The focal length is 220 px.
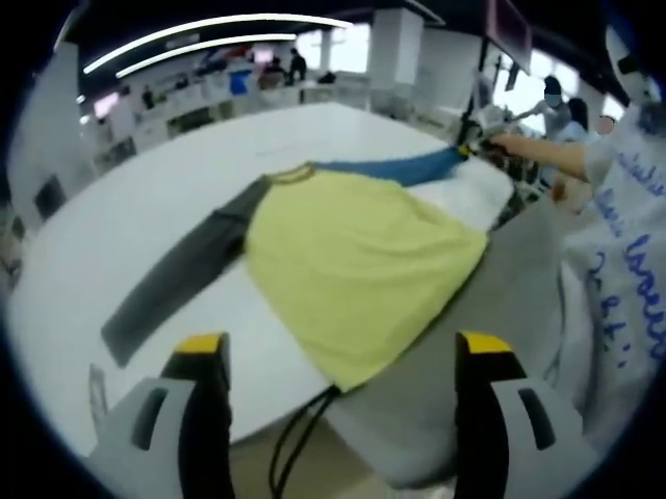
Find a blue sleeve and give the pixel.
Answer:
(400, 166)

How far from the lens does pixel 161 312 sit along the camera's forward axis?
0.22 metres

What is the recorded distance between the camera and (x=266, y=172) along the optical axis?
0.50 metres

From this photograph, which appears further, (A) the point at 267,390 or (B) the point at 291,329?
(B) the point at 291,329

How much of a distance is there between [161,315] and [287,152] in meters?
0.53

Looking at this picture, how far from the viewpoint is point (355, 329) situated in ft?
0.79

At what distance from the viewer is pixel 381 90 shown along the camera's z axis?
2.96 metres

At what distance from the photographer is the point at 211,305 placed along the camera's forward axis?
0.24 meters

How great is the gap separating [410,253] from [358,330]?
0.505 feet

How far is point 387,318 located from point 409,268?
90 millimetres

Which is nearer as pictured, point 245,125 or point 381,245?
point 381,245

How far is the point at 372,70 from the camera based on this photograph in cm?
354.1

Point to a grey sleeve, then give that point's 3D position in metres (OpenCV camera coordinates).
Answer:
(177, 281), at (-0.242, 0.055, 0.260)

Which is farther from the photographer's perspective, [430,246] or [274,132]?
[274,132]

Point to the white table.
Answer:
(126, 208)

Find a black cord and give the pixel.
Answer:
[297,437]

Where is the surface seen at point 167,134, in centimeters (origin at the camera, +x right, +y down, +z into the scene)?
(-173.1, -109.0, 148.5)

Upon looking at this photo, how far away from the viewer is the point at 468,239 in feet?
1.21

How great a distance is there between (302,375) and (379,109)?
3.85 m

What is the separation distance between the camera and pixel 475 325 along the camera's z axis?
0.798 feet

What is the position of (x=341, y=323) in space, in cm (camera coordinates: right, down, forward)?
(0.1, 9.3, 24.6)
